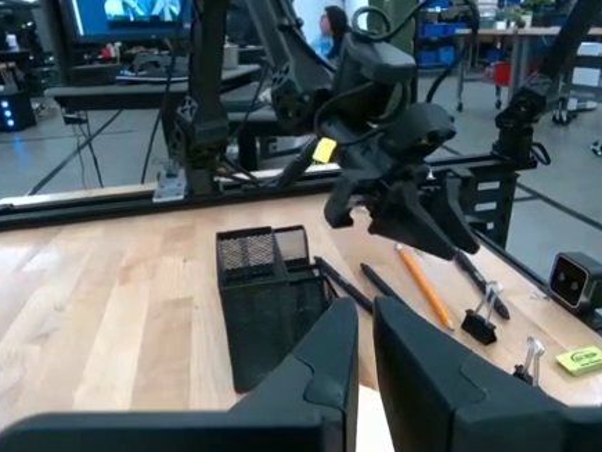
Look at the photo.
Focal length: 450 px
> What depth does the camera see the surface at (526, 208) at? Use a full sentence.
The distance from the camera to the surface at (526, 208) is 280.0 cm.
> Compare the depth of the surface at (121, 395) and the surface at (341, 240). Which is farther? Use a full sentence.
From the camera's viewpoint, the farther of the surface at (121, 395) and the surface at (341, 240) is the surface at (341, 240).
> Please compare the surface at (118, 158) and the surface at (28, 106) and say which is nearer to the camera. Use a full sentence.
Out of the surface at (118, 158) and the surface at (28, 106), closest to the camera is the surface at (118, 158).
